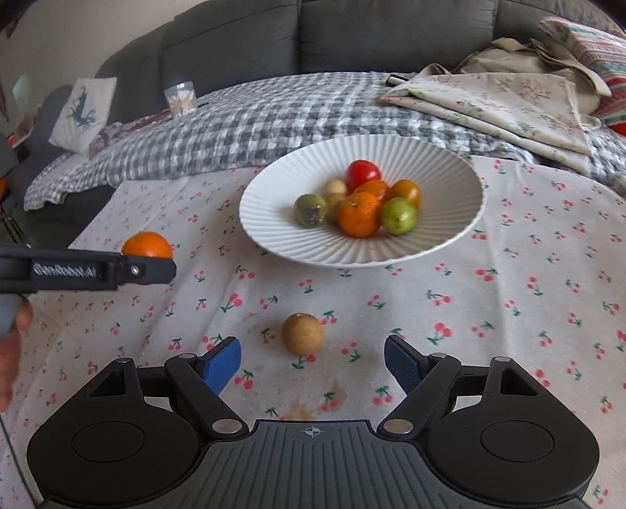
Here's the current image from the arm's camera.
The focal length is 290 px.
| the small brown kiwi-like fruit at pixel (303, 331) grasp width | 2.6 cm |
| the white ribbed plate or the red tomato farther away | the red tomato |
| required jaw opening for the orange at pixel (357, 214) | 3.4 cm |
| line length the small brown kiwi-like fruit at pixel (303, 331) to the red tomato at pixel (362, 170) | 17.3 cm |
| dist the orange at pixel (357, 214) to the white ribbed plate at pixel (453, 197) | 8.8 cm |
